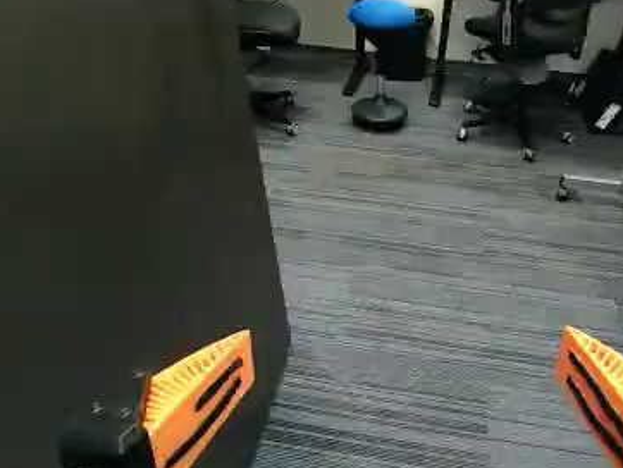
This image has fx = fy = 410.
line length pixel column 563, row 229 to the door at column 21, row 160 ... 1.7 metres
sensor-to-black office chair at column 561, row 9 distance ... 1.6 metres
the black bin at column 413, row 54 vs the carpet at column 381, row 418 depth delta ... 1.6 metres
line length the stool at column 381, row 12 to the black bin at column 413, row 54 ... 0.9 metres
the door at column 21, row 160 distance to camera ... 0.3 metres
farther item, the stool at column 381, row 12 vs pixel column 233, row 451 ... the stool at column 381, row 12
